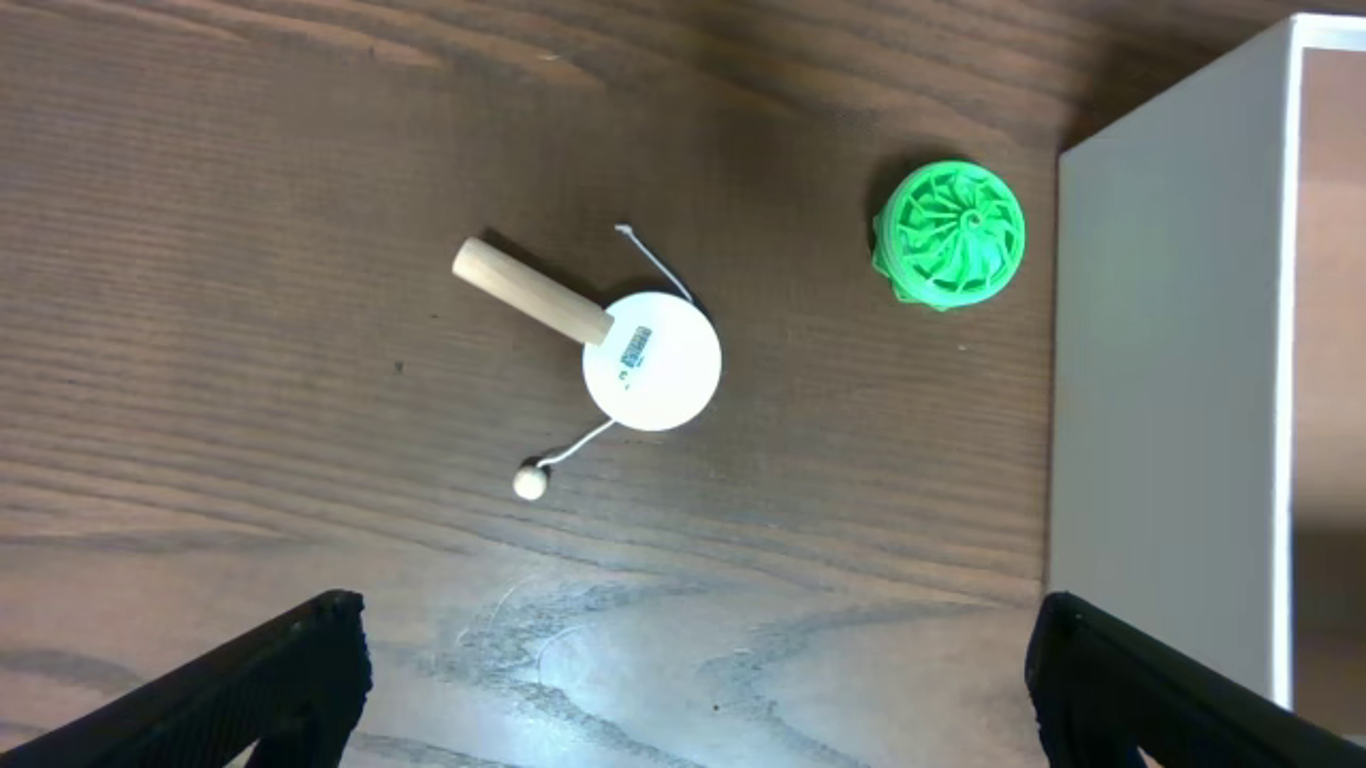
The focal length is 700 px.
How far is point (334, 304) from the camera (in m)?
0.256
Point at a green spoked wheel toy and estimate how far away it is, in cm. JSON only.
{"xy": [950, 220], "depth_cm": 24.2}
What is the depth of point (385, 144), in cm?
25.9
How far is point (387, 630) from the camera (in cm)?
25.3
